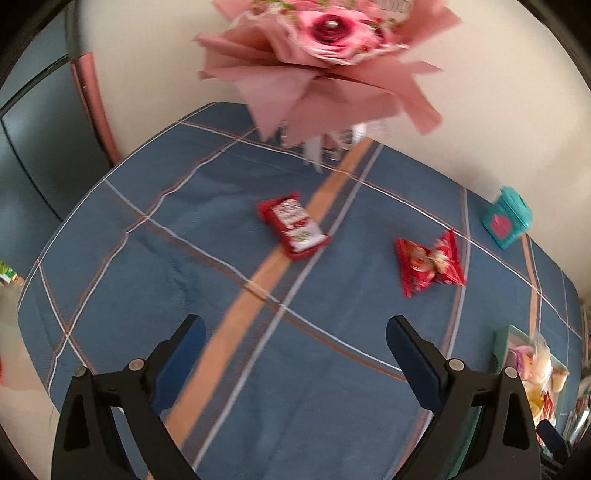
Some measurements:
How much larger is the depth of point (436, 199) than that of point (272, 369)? 136 mm
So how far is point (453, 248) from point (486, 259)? 125 mm
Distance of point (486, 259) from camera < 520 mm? yes
